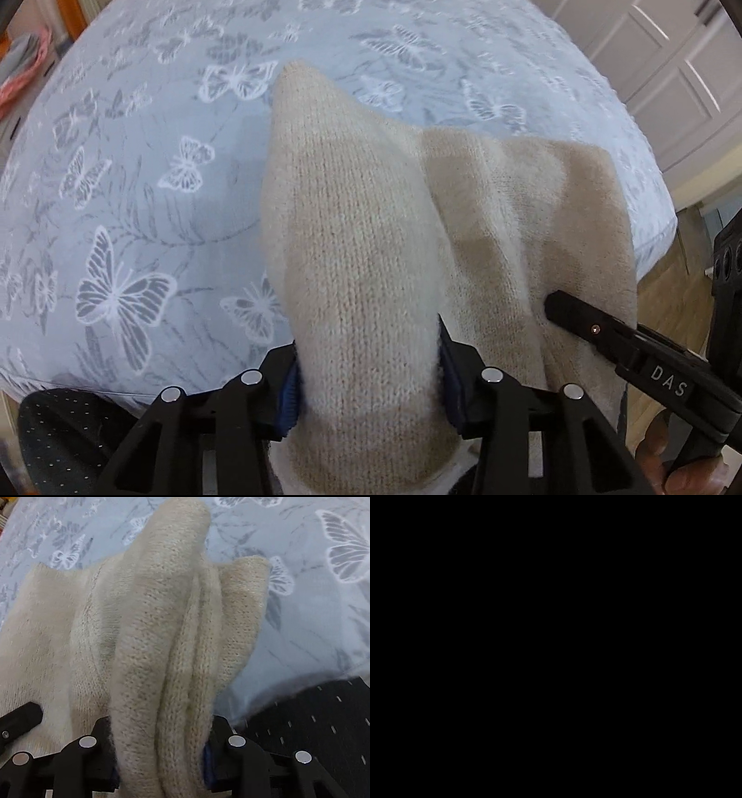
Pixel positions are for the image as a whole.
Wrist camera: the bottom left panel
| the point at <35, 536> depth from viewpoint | 55 centimeters |
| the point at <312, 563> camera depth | 21 centimeters |
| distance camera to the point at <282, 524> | 24 centimeters |
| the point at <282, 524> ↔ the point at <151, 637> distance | 26 centimeters |
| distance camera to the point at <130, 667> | 8 centimeters |
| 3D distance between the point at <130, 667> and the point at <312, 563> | 24 centimeters |
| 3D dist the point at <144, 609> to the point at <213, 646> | 3 centimeters |
